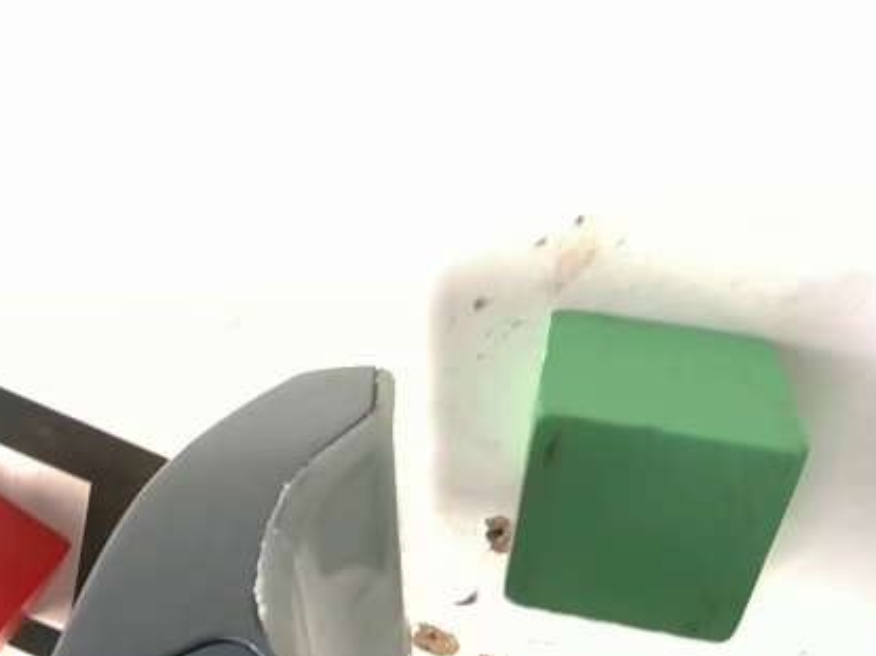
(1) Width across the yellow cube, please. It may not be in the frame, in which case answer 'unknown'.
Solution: unknown
(2) Would you mind estimating how wide the green cube is? It may not be in the frame, in which case answer 'unknown'.
Solution: 40 millimetres
(3) Does the width of the case exceed 20 millimetres? It may not be in the frame, in which case answer 'unknown'.
Solution: unknown
